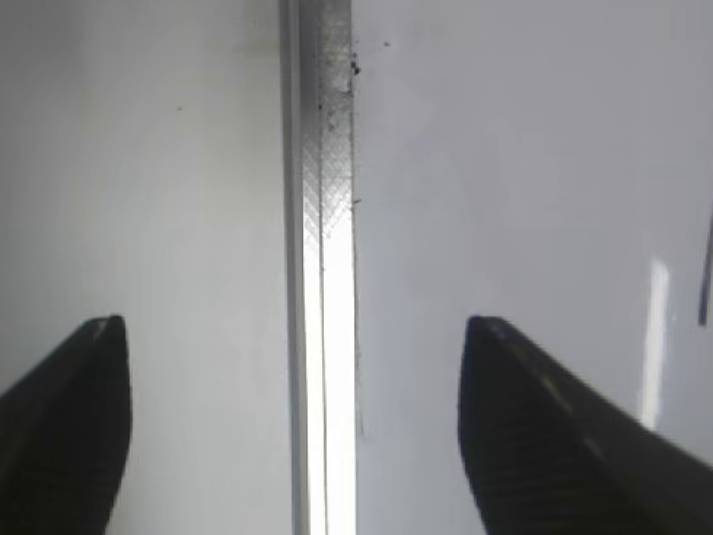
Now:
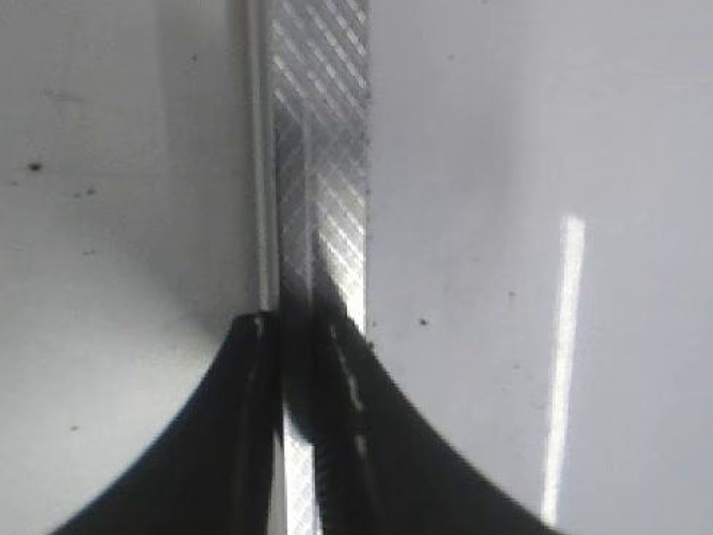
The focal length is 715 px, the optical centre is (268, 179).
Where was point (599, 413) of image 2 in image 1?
[510, 142]
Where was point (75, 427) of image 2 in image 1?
[178, 108]
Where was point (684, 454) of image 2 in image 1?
[575, 184]
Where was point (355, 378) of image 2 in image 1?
on the gripper
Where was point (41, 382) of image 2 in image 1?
[161, 76]
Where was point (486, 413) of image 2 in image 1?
[431, 130]
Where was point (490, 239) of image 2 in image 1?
[431, 10]
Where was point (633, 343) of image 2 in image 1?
[531, 94]
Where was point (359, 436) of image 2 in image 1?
on the gripper
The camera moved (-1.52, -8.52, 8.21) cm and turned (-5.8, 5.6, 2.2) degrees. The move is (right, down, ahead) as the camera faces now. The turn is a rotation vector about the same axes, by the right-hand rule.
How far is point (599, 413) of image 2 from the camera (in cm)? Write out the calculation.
Same point in image 1: (510, 142)
Lens distortion: small
Without the rotation = (510, 142) rotated by (5.8, -5.6, -2.2) degrees = (434, 63)
Disparity in y = 63 − 413 = -350 px
Pixels from centre = 63 − 179 = -116 px
Depth = (focal length × move down − pixels from centre × move ahead) ÷ disparity = (715 × (-8.52) − (-116) × 8.21) ÷ (-350) = (-6091.8 − (-952.36)) ÷ (-350) = -5139.44 ÷ (-350) = 14.7 cm
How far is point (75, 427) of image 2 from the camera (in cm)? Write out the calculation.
Same point in image 1: (178, 108)
Lens distortion: small
Without the rotation = (178, 108) rotated by (5.8, -5.6, -2.2) degrees = (100, 37)
Disparity in y = 37 − 427 = -390 px
Pixels from centre = 37 − 179 = -142 px
Depth = (focal length × move down − pixels from centre × move ahead) ÷ disparity = (715 × (-8.52) − (-142) × 8.21) ÷ (-390) = (-6091.8 − (-1165.82)) ÷ (-390) = -4925.98 ÷ (-390) = 12.6 cm
